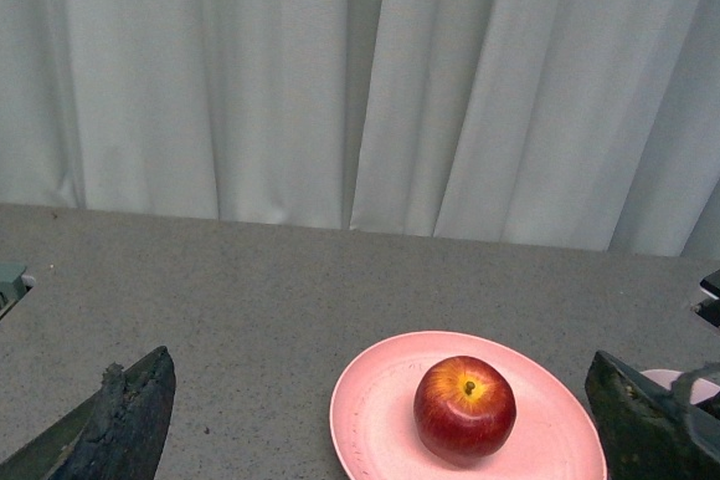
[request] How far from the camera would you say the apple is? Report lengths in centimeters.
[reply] Looks like 37.5 cm.
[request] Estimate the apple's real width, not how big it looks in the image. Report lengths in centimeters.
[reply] 7.6 cm or so.
